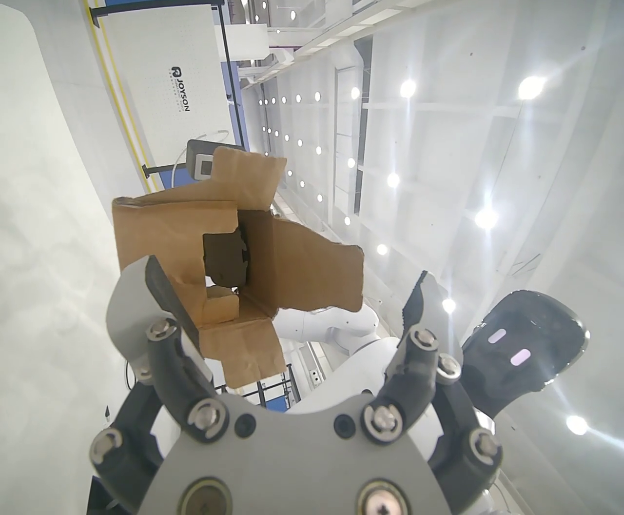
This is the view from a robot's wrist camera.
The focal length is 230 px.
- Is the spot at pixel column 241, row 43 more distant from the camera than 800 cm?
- no
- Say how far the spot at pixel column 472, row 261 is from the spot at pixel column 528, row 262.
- 76 cm
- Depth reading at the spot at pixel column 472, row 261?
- 390 cm
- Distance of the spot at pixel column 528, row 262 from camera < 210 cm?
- no
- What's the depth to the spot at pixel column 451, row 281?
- 430 cm
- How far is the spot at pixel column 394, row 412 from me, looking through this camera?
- 6 cm
